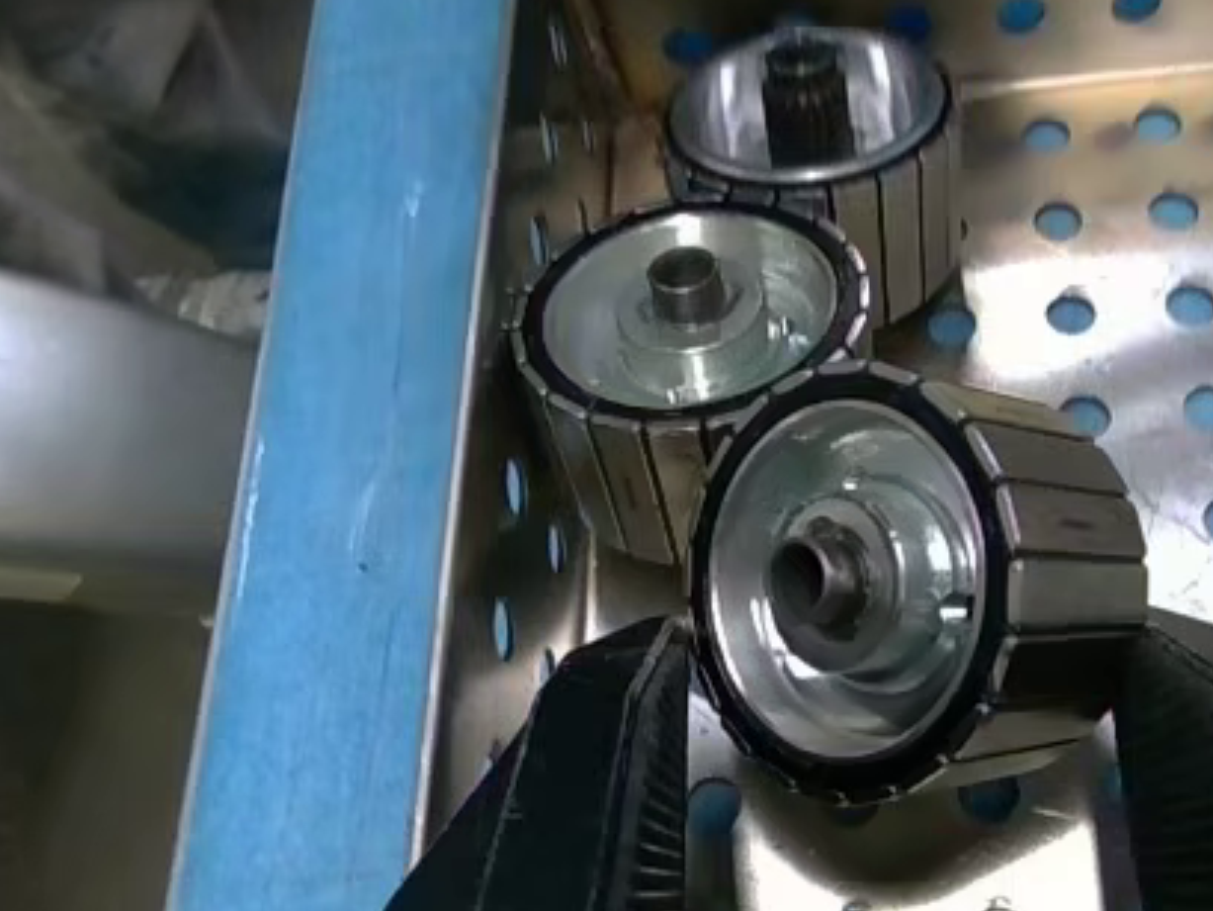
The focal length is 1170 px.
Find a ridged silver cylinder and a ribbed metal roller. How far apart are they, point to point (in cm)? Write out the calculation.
Ridged silver cylinder: at (1057, 526), depth ~ 9.7 cm
Ribbed metal roller: at (917, 550), depth ~ 10.0 cm
Offset across the image ~ 1.1 cm
Depth offset = 10.0 - 9.7 = 0.3 cm
Straight-line distance = sqrt(offset across the image**2 + depth offset**2) = sqrt(1.1**2 + 0.3**2) = 1.1 cm
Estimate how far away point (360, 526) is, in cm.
13.2
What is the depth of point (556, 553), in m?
0.13
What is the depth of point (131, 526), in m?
0.32
